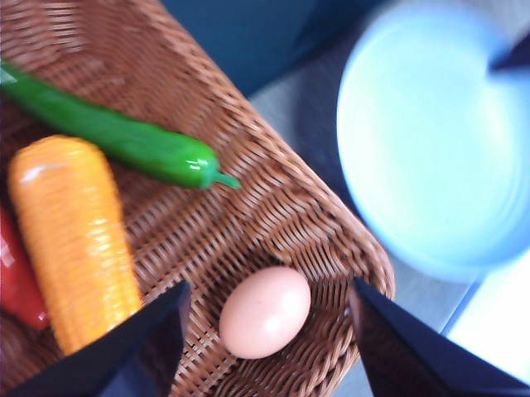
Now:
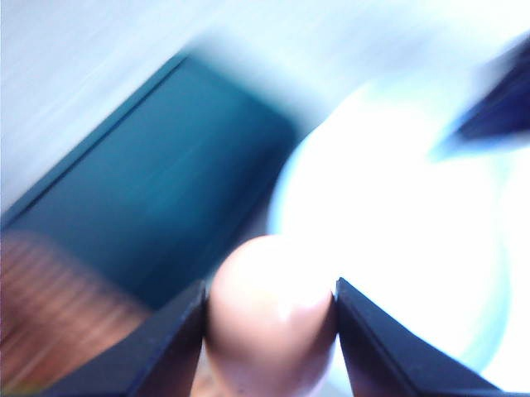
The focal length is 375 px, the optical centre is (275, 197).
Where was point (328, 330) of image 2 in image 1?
on the gripper
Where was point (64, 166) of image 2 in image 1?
out of view
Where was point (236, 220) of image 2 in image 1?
[316, 43]
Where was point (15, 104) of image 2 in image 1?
out of view
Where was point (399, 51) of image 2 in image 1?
out of view
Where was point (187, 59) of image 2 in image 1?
out of view
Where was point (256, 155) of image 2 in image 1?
out of view
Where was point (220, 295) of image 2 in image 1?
moved
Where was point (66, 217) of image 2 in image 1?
out of view
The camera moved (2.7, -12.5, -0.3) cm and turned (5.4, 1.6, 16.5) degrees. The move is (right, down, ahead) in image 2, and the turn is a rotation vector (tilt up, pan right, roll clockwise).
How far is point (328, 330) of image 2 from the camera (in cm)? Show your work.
Match in image 1: it moves with the camera, so can't triangulate
Estimated depth ≈ 10.2 cm
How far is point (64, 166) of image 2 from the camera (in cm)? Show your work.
Match in image 1: out of view, so can't triangulate
Estimated depth ≈ 33.1 cm
